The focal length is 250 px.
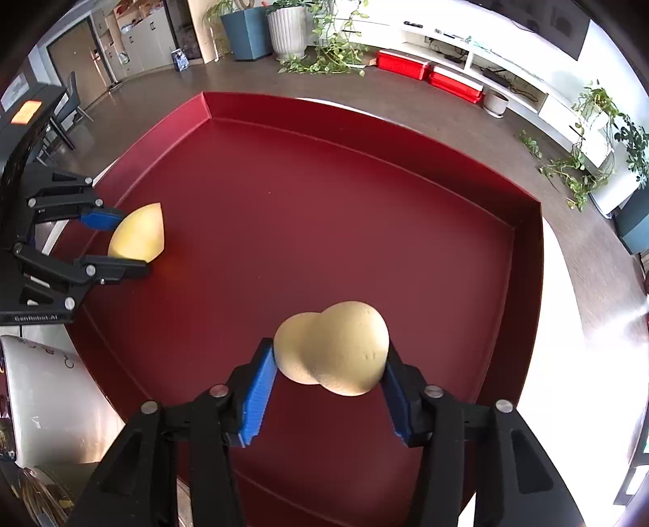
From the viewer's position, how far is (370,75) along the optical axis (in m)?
1.152

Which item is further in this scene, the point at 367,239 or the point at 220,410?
the point at 367,239

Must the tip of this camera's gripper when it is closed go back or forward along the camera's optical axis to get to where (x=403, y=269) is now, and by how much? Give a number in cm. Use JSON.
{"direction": "forward", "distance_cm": 2.2}

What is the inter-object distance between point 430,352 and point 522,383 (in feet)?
0.193

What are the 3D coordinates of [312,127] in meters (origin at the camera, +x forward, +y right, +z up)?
(0.191, -0.012, 0.137)

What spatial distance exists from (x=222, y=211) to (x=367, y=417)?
0.172 m

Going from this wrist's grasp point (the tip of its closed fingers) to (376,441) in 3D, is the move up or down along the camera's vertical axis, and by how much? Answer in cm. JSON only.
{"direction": "down", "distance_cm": 5.1}

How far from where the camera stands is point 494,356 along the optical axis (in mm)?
122

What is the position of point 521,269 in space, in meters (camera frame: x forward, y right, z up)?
(0.132, 0.134, 0.008)

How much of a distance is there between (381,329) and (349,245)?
0.252 ft

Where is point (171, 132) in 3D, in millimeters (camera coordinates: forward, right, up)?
(197, -168, 163)

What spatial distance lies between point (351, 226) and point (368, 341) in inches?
3.76

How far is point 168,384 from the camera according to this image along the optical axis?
12.6 cm

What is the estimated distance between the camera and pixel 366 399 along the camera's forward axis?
0.124 meters

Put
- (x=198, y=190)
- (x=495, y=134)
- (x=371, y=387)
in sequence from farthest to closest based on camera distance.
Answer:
(x=495, y=134) → (x=198, y=190) → (x=371, y=387)

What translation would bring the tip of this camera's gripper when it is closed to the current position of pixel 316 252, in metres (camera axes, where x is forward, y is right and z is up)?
(0.028, -0.006, 0.055)

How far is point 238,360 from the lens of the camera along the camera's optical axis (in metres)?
0.133

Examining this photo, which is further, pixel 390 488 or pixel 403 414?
pixel 390 488

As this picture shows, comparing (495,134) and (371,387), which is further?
(495,134)

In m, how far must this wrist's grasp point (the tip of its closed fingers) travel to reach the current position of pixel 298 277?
0.048

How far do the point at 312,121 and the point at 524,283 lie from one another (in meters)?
0.208

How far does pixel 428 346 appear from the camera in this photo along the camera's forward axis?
0.437 feet

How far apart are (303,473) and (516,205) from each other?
23.3cm

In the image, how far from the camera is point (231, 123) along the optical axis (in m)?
0.221

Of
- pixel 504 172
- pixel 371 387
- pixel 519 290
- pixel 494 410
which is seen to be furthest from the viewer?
pixel 504 172

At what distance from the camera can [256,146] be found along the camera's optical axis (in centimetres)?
20.1

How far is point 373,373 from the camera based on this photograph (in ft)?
0.295
